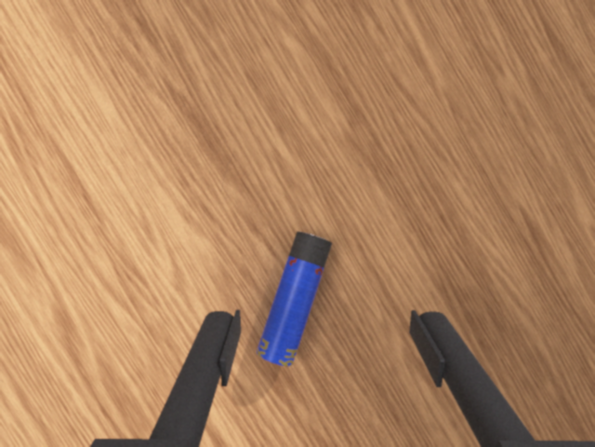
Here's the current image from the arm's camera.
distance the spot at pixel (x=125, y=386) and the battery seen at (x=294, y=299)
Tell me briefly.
Somewhere around 0.103 metres.
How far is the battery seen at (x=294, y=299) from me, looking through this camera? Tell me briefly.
0.198 metres or so.
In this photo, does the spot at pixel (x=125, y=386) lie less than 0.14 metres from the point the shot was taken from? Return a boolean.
False
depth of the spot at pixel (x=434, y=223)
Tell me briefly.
Its depth is about 0.234 metres.
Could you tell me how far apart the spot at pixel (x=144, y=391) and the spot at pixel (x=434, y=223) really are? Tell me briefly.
Approximately 0.194 metres.
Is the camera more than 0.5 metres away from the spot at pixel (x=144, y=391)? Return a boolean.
False
